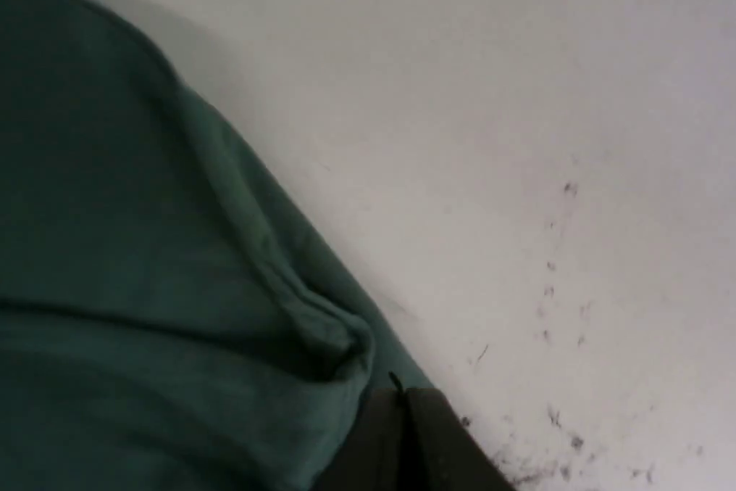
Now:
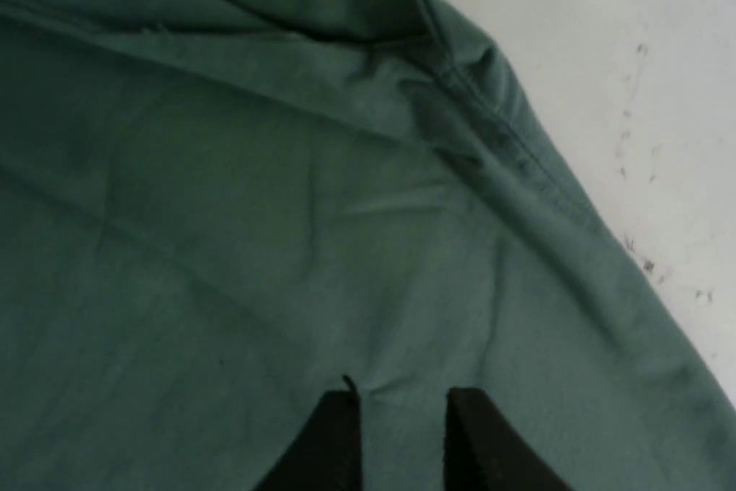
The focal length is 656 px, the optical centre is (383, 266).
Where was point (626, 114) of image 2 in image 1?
[554, 263]
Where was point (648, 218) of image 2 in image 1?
[582, 382]
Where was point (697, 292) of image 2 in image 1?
[642, 466]
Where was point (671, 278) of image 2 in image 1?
[611, 451]
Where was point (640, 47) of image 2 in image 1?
[568, 186]
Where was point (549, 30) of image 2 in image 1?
[461, 169]
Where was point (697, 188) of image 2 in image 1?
[639, 347]
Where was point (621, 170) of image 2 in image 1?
[548, 328]
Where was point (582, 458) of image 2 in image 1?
out of view
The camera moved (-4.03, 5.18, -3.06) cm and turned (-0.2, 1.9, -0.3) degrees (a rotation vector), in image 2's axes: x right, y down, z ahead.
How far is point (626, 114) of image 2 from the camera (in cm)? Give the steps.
Same point in image 1: (554, 263)
Lens distortion: small
With the camera's turn undone = (554, 263) rotated by (0.2, -1.9, 0.3) degrees = (531, 262)
Shift in y = 262 - 114 = 148 px
Pixels from centre = 262 - 266 = -4 px
Depth = (focal length × move down - pixels from centre × move ahead) / shift = (656 × 5.18 - (-4) × (-3.06)) / 148 = (3398.08 - 12.24) / 148 = 3385.84 / 148 = 22.9 cm
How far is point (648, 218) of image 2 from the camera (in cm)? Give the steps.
Same point in image 1: (582, 382)
Lens distortion: small
With the camera's turn undone = (582, 382) rotated by (0.2, -1.9, 0.3) degrees = (558, 380)
Shift in y = 380 - 218 = 162 px
Pixels from centre = 380 - 266 = 114 px
Depth = (focal length × move down - pixels from centre × move ahead) / shift = (656 × 5.18 - 114 × (-3.06)) / 162 = (3398.08 - (-348.84)) / 162 = 3746.92 / 162 = 23.1 cm
